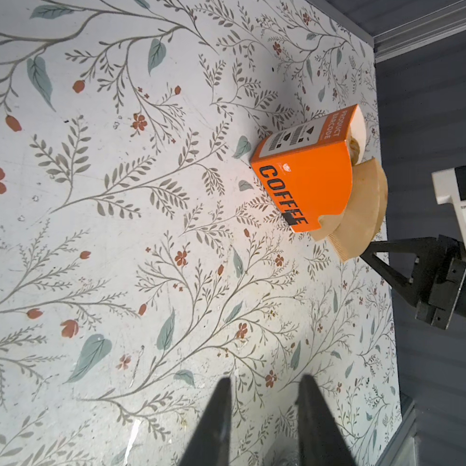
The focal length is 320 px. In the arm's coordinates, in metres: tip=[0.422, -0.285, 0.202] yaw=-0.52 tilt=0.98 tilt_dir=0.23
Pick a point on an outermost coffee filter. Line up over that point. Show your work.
Outermost coffee filter: pixel (357, 233)
Spot straight below the gripper: (56, 320)
Gap right in the image ≈ 0.258 m
Gap up in the image ≈ 0.063 m
Image right, in the arm's axes = (cos(yaw), sin(yaw)) = (cos(-0.52), sin(-0.52)) = (0.868, -0.497)
Image up, in the arm's axes = (-sin(yaw), cos(yaw)) = (0.497, 0.868)
Move = gap right × image right + gap up × image up = 0.258 × (0.868, -0.497) + 0.063 × (0.497, 0.868) = (0.255, -0.074) m
Target = tip + move = (0.422, -0.285) + (0.255, -0.074) = (0.677, -0.359) m
Distance to move = √(0.255² + (-0.074)²) = 0.266 m
Lined up before the move (within 0.02 m)? 0.266 ≥ 0.02, so no
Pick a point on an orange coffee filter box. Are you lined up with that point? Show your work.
Orange coffee filter box: pixel (302, 178)
Spot straight below the gripper: (56, 320)
Gap right in the image ≈ 0.199 m
Gap up in the image ≈ 0.116 m
Image right, in the arm's axes = (cos(yaw), sin(yaw)) = (cos(-0.52), sin(-0.52)) = (0.868, -0.497)
Image up, in the arm's axes = (-sin(yaw), cos(yaw)) = (0.497, 0.868)
Move = gap right × image right + gap up × image up = 0.199 × (0.868, -0.497) + 0.116 × (0.497, 0.868) = (0.230, 0.002) m
Target = tip + move = (0.422, -0.285) + (0.230, 0.002) = (0.652, -0.283) m
Distance to move = √(0.230² + 0.002²) = 0.230 m
Lined up (within 0.02 m)? 0.230 ≥ 0.02, so no
